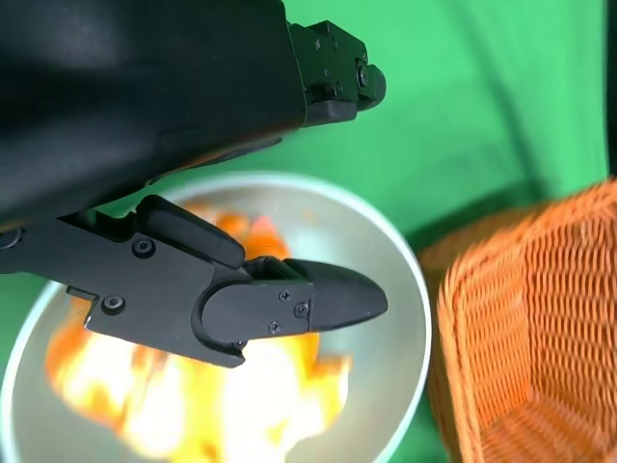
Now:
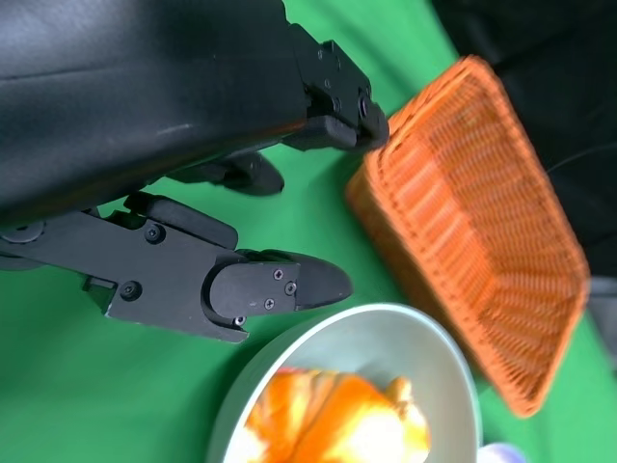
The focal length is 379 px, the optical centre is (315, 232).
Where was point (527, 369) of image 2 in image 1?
out of view
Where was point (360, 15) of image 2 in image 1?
[515, 71]
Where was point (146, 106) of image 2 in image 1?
on the gripper
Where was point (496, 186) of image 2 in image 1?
[579, 313]
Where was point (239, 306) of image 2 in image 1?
moved
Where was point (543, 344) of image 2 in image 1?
out of view
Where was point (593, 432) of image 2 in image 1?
out of view
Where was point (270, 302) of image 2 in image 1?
moved
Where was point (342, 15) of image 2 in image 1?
[495, 68]
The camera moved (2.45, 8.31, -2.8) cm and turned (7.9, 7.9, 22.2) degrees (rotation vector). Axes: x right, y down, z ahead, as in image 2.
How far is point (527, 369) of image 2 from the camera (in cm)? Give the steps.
Match in image 1: out of view, so can't triangulate
Depth by eye ≈ 36.7 cm
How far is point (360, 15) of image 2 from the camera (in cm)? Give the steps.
Match in image 1: (515, 71)
Lens distortion: small
Corrected for the turn = (515, 71) rotated by (-7.9, -7.9, -22.2) degrees = (388, 88)
Shift in y = 88 - 15 = 73 px
Pixels from centre = 88 - 232 = -144 px
Depth = (focal length × move down - pixels from centre × move ahead) / shift = (379 × 8.31 - (-144) × (-2.8)) / 73 = (3149.49 - 403.2) / 73 = 2746.29 / 73 = 37.6 cm
